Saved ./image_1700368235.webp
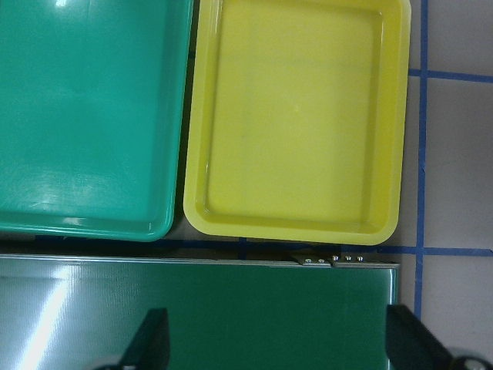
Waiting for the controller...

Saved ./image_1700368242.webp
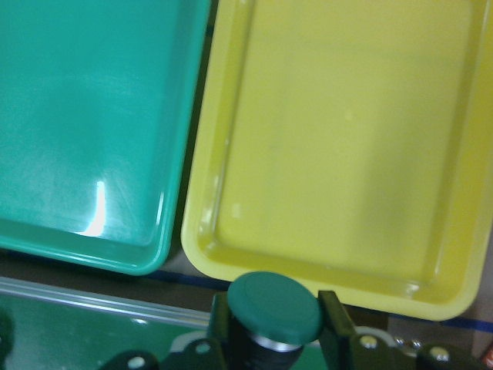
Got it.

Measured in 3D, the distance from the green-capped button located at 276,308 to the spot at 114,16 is 319 millimeters.
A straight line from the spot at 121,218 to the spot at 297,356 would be 271 millimeters long.
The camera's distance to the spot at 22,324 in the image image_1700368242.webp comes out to 287 millimeters.
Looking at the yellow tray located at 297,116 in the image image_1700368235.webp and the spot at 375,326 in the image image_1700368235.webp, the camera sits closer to the spot at 375,326 in the image image_1700368235.webp.
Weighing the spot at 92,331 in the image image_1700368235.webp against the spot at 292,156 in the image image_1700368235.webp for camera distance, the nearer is the spot at 92,331 in the image image_1700368235.webp.
